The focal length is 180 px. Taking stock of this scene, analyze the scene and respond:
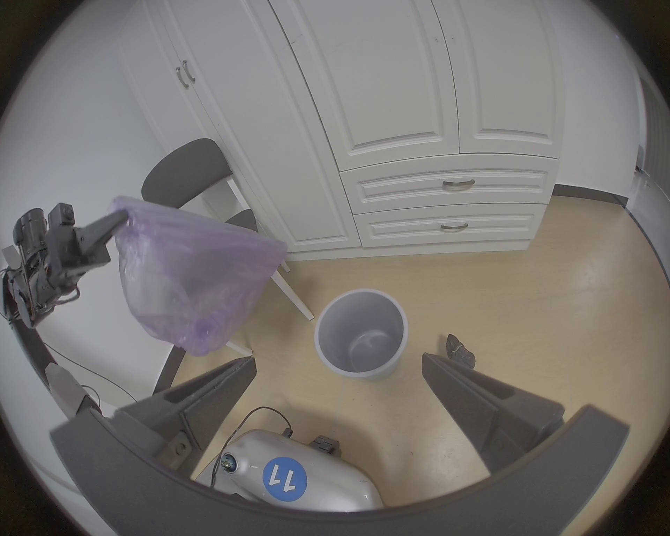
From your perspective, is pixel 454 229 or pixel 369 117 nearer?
pixel 369 117

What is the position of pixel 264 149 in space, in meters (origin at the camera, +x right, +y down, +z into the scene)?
(-0.257, -0.434, 0.562)

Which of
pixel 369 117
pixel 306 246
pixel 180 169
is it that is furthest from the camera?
pixel 306 246

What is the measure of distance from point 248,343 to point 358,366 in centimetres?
53.5

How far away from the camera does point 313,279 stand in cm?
91.7

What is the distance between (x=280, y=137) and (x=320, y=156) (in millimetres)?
155

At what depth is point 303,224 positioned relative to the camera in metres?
0.816

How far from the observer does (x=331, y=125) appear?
46.5cm

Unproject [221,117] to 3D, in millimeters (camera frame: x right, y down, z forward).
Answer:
(-416, -554, 469)

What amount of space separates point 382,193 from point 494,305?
585 mm

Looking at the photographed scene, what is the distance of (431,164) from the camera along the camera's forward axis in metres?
0.483

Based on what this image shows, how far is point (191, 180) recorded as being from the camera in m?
0.547

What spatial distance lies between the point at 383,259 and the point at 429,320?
36.5 cm

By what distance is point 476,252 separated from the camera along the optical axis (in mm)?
692

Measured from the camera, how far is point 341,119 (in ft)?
1.462

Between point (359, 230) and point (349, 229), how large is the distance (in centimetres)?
4.6

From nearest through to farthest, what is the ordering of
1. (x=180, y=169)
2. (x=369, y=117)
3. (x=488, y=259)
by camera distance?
(x=369, y=117) → (x=180, y=169) → (x=488, y=259)

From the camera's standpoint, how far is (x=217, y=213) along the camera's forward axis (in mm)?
865

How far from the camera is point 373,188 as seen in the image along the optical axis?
604 millimetres

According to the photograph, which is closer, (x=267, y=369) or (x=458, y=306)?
(x=458, y=306)

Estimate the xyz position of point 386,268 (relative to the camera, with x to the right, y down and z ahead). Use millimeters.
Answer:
(237, -1, 814)

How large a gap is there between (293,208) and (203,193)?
1.716 feet

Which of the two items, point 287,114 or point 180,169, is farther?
point 180,169
